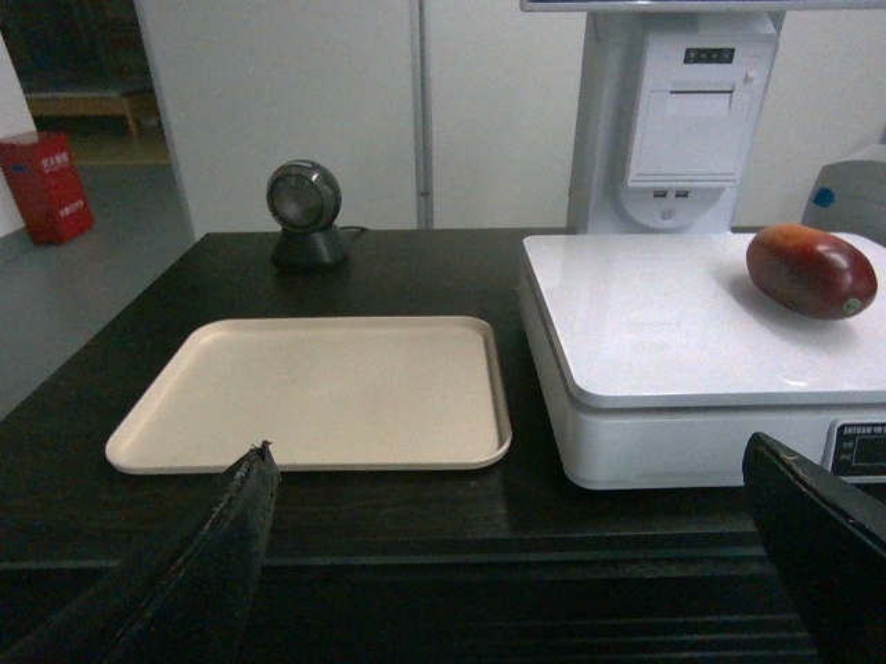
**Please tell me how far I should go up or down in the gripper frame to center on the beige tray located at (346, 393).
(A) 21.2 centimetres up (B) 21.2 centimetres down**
(B)

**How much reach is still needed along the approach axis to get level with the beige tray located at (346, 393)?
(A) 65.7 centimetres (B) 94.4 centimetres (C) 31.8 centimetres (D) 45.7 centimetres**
(C)

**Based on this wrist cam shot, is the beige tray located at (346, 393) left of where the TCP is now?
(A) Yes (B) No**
(A)

